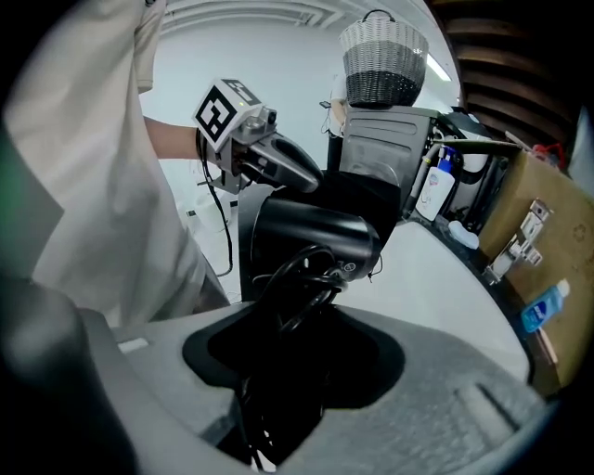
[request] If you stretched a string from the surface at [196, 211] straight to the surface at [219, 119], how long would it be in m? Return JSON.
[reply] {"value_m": 1.59}
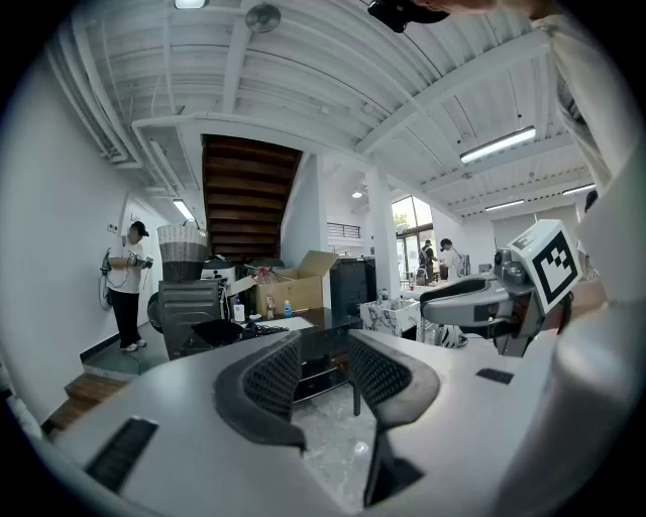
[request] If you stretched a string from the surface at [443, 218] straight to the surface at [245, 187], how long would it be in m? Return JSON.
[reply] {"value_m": 5.70}
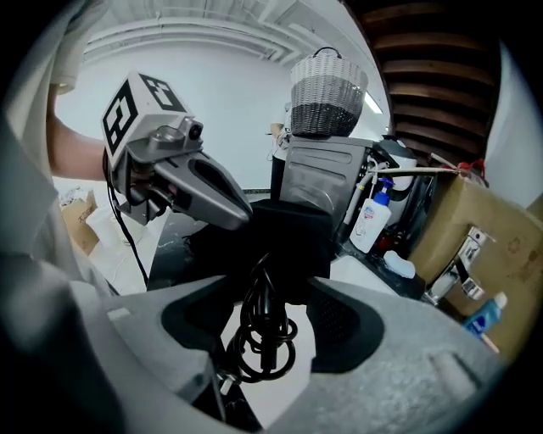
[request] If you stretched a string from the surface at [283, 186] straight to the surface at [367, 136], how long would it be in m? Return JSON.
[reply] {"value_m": 3.07}
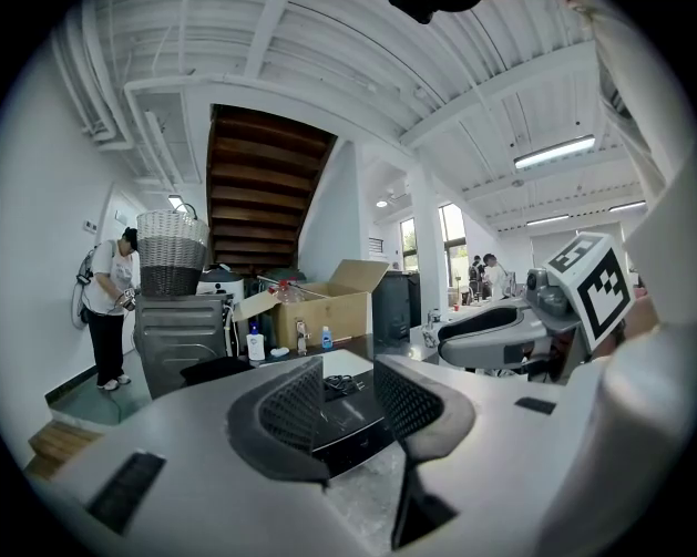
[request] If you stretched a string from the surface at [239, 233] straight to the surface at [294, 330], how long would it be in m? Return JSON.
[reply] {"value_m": 1.91}
